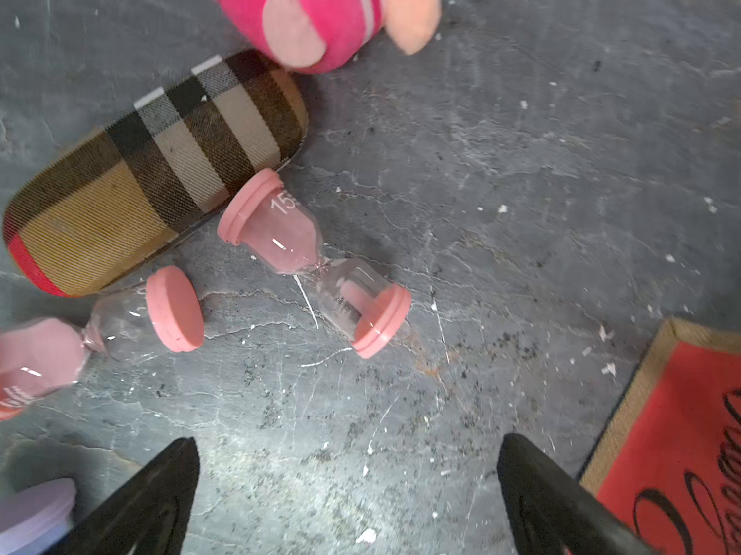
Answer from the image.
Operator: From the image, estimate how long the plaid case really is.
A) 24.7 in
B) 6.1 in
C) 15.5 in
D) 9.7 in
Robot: B)
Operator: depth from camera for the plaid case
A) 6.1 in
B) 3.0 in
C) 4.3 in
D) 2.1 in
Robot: A)
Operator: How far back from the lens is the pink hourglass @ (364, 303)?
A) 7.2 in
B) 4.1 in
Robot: A)
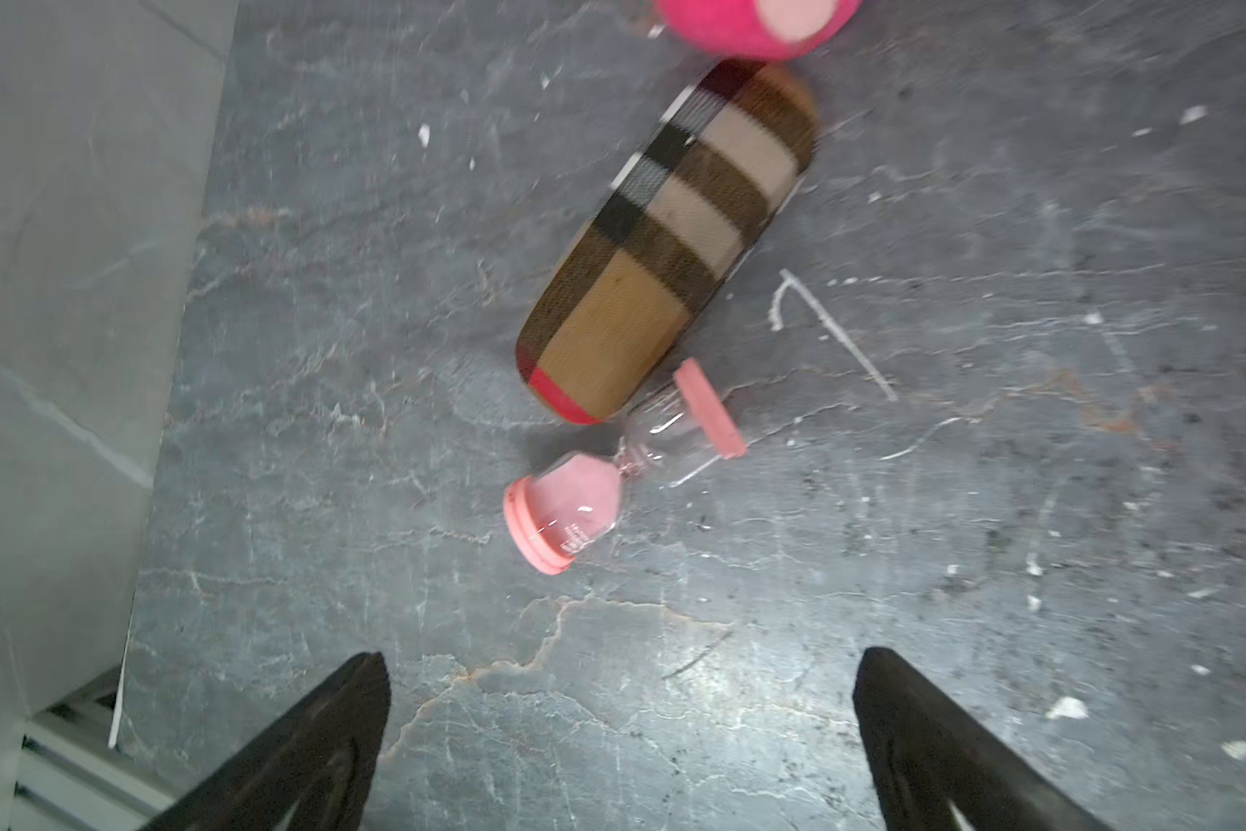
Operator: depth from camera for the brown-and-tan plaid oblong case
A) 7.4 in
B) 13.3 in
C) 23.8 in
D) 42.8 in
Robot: A)
